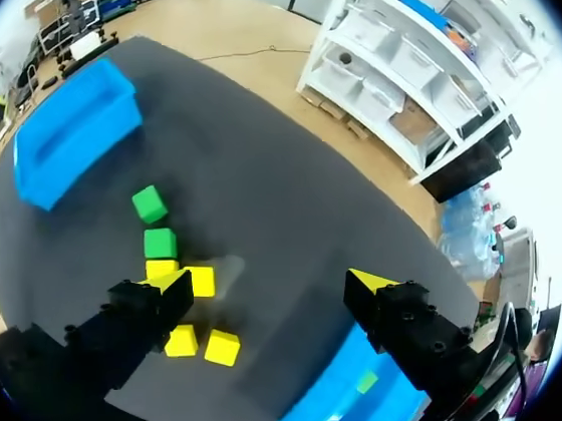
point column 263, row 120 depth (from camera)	30cm
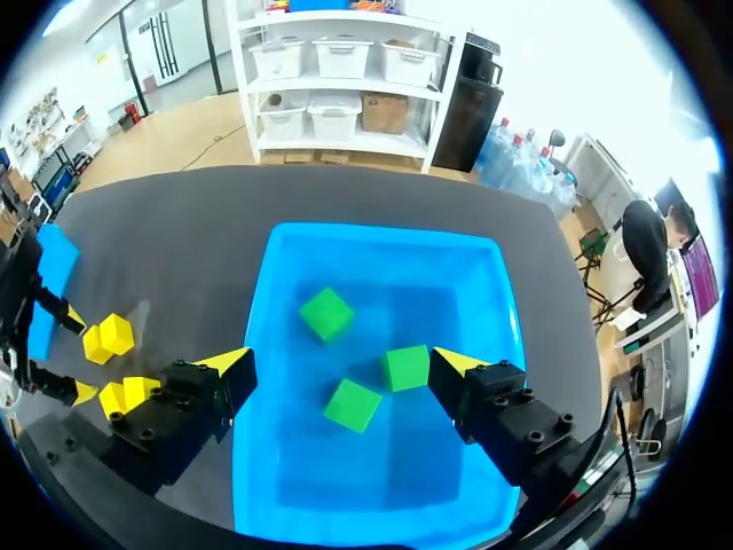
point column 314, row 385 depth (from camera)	17cm
